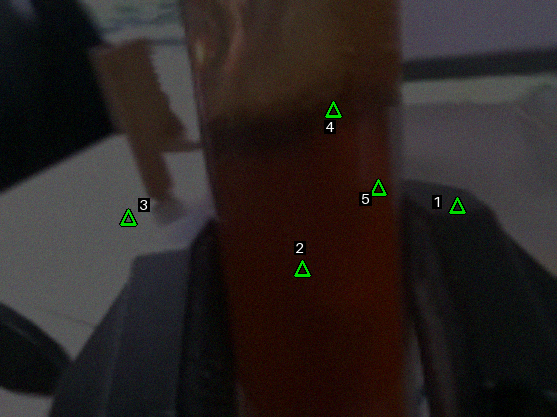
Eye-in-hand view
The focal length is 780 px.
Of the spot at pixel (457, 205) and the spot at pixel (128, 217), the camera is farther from the spot at pixel (128, 217).
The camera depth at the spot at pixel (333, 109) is 3.3 in.
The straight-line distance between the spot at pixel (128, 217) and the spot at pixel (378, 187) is 23.1 in.
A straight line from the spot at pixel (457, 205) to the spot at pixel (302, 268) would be 0.8 in long.
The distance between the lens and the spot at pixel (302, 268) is 3.5 in.
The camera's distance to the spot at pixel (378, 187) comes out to 3.6 in.
